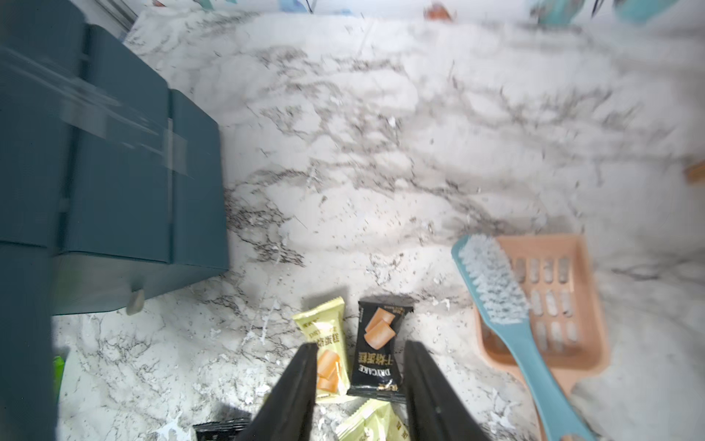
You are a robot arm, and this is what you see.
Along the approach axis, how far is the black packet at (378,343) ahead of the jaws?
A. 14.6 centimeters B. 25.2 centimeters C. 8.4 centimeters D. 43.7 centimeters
C
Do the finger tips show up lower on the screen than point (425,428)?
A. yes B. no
B
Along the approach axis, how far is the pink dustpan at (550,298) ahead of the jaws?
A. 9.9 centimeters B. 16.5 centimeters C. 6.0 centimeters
A
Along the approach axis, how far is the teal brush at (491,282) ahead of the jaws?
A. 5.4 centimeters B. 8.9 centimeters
B
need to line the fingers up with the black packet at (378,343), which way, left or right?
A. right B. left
A
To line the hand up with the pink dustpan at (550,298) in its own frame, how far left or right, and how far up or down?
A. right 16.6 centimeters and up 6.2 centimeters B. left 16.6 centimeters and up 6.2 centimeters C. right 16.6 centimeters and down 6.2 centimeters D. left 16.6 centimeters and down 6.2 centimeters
C
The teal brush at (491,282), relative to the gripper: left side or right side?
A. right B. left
A
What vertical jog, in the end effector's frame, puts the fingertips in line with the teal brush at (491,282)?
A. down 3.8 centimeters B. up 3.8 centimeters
A
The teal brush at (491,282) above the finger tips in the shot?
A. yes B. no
A
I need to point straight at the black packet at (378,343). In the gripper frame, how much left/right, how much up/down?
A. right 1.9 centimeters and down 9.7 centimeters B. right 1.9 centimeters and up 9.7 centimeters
A
